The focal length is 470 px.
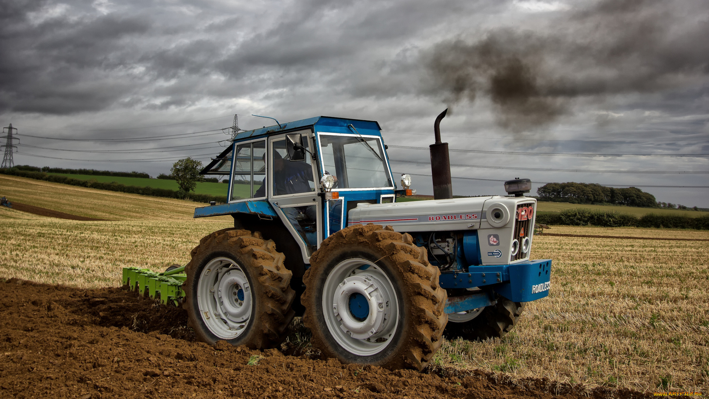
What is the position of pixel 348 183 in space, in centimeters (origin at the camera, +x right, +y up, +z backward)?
(-7, 18, -544)

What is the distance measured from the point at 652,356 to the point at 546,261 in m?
1.44

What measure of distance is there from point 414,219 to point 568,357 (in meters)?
2.10

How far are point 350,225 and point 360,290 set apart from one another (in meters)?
1.08

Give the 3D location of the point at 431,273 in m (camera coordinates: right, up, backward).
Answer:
(0.63, -0.62, -3.93)

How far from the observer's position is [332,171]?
5.32 metres

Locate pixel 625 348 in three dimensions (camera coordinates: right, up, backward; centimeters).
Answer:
(290, -159, -507)

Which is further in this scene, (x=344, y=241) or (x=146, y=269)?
(x=146, y=269)

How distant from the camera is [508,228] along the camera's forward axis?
4.54m

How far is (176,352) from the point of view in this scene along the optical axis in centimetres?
474

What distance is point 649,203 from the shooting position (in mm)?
55688

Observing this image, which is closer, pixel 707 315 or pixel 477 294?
pixel 477 294

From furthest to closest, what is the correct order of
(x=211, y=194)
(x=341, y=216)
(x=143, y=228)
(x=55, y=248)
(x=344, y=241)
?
(x=211, y=194) → (x=143, y=228) → (x=55, y=248) → (x=341, y=216) → (x=344, y=241)

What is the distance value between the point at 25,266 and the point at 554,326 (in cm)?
1081

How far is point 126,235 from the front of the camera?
17766 millimetres

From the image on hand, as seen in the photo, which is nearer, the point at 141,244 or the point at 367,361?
the point at 367,361

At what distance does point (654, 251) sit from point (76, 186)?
53.8 metres

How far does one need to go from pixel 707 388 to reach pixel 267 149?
4887 millimetres

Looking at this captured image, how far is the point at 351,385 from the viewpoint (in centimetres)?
373

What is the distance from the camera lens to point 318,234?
204 inches

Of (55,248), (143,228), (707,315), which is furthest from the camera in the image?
(143,228)

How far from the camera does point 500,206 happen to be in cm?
454

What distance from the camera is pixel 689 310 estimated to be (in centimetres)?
712
